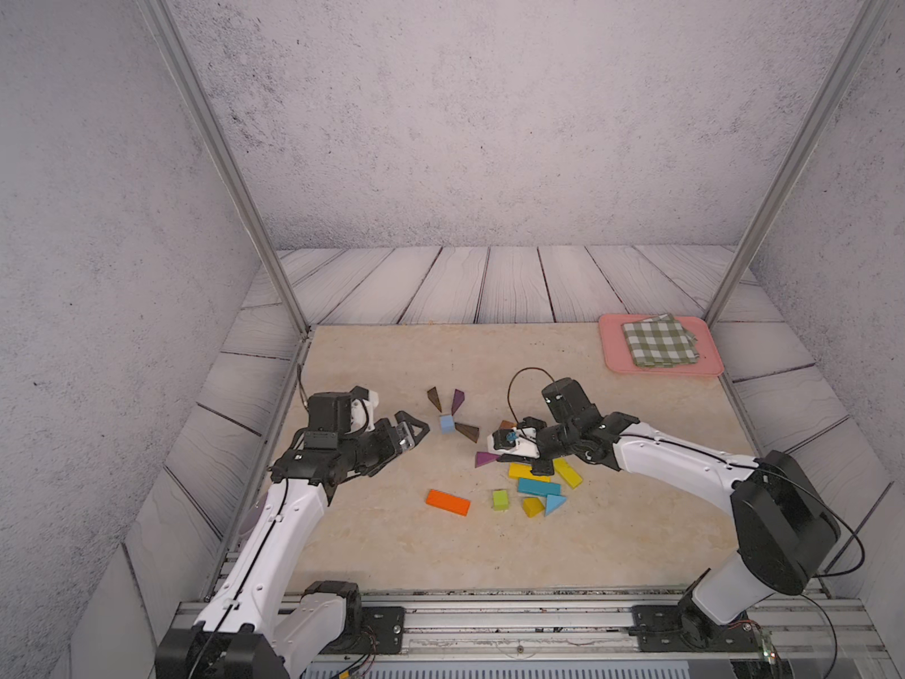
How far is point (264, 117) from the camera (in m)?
0.851
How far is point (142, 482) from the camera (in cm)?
68.1
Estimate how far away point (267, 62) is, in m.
0.780
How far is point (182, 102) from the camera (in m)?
0.795
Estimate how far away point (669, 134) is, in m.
0.878
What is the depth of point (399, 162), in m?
0.921
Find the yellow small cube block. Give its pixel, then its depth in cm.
(533, 507), 87.4 cm
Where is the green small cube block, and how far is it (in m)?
(500, 499), 0.880 m
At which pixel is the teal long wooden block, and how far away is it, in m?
(529, 486), 0.919 m
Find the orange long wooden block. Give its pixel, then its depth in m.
(435, 499), 0.915 m
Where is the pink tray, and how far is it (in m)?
(614, 341), 1.199 m
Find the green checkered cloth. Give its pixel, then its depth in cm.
(658, 340), 118.0 cm
